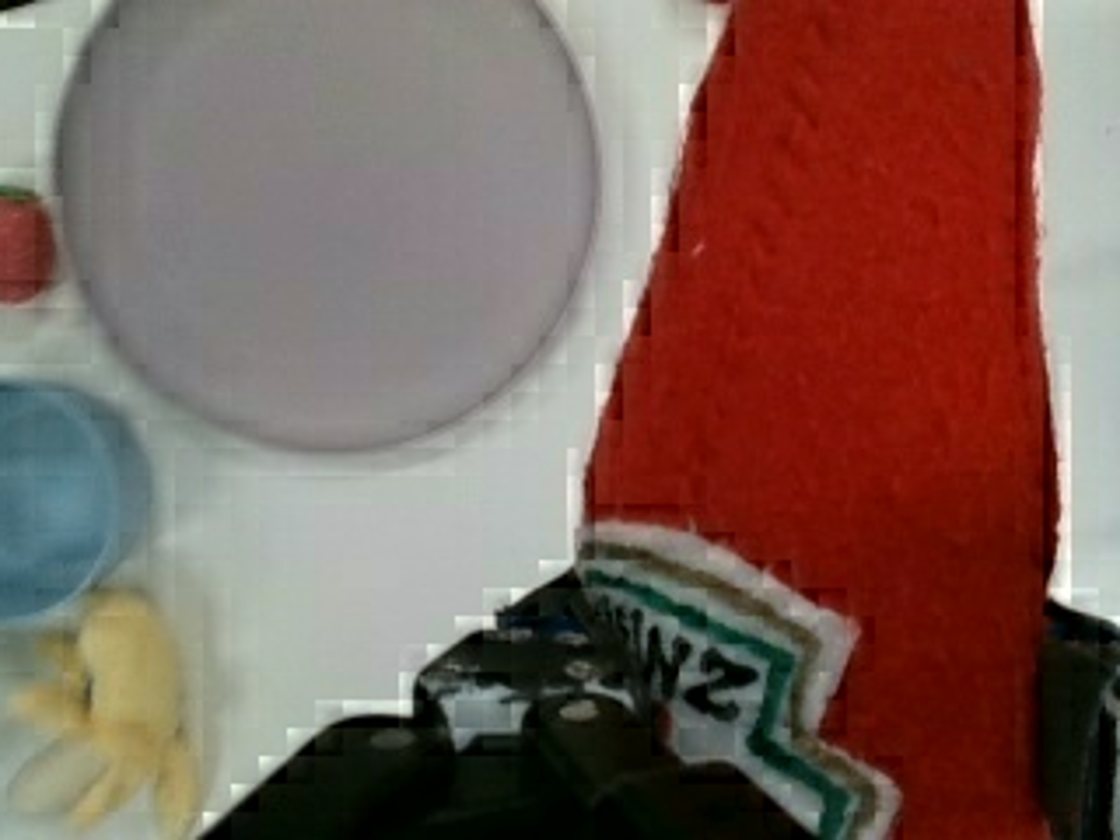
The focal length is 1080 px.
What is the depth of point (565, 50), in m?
0.493
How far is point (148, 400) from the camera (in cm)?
49.4
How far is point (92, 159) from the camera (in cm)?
48.3
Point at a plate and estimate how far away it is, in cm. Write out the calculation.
Location: (327, 173)
Edge pixels: (64, 225), (593, 225)
Span in the image = 593 - 64 = 529 px
Physical span ≈ 23.5 cm
Distance = focal length · physical span / span in the image = 1080 · 23.5 / 529 = 48.0 cm
